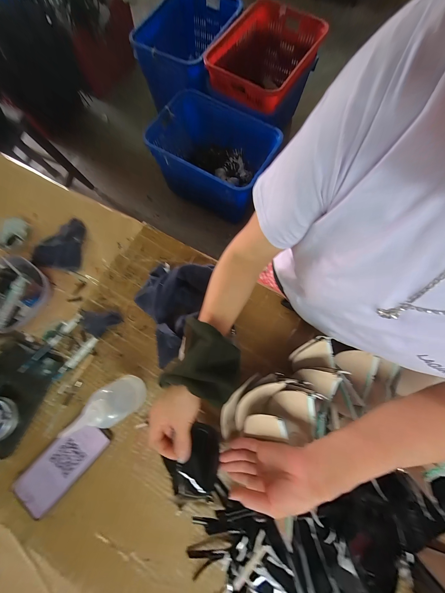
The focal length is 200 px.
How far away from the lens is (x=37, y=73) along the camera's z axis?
117.4 centimetres

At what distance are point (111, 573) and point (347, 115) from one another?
665 millimetres

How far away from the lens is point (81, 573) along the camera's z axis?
32.9cm

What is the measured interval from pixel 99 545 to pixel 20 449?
218 mm

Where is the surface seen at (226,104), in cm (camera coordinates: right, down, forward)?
(2.4, -105.2, 109.9)

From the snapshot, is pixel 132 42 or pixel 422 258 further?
pixel 132 42

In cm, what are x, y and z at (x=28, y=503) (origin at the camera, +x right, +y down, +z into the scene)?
(-33.3, 35.6, 34.5)

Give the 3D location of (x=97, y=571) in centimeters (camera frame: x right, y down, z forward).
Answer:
(-20.5, 45.1, 32.9)

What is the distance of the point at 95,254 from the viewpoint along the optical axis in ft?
1.495

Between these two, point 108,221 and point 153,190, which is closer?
point 108,221

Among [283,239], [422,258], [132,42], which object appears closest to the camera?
[422,258]

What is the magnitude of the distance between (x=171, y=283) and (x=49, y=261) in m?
0.284

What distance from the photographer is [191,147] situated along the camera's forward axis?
4.065ft

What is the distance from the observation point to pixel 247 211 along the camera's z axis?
119.2 centimetres

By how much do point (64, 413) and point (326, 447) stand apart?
0.451m

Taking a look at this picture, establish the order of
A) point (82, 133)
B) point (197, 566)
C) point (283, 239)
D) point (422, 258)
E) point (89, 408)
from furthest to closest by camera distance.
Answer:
point (82, 133) > point (197, 566) > point (89, 408) > point (283, 239) > point (422, 258)

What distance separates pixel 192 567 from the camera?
33.1cm

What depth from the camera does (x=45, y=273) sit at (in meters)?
0.444

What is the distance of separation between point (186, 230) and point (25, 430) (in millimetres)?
1191

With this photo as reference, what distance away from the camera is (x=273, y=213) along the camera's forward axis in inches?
8.84

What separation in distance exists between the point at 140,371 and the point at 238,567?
337mm

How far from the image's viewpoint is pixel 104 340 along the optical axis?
0.410m

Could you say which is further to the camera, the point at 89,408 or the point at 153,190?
the point at 153,190
